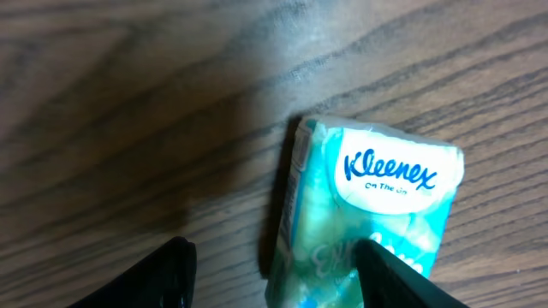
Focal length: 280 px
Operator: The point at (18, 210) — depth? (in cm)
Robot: 9.7 centimetres
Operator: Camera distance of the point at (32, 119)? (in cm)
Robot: 9.0 centimetres
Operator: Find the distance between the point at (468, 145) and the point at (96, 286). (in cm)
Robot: 16.1 centimetres
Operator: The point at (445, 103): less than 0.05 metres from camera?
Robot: no
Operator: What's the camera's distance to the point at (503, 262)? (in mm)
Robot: 133 millimetres
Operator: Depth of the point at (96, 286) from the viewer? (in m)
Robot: 0.108 metres
